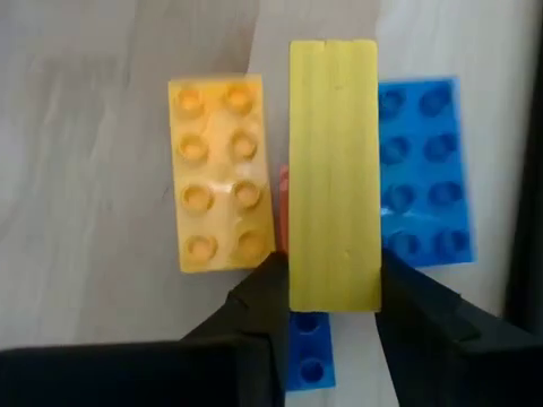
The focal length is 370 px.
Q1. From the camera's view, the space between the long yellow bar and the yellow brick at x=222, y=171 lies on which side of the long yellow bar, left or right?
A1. left

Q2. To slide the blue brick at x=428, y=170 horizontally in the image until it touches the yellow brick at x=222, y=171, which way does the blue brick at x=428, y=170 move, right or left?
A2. left

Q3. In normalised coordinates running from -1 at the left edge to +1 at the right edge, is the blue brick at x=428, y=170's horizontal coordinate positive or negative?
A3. positive

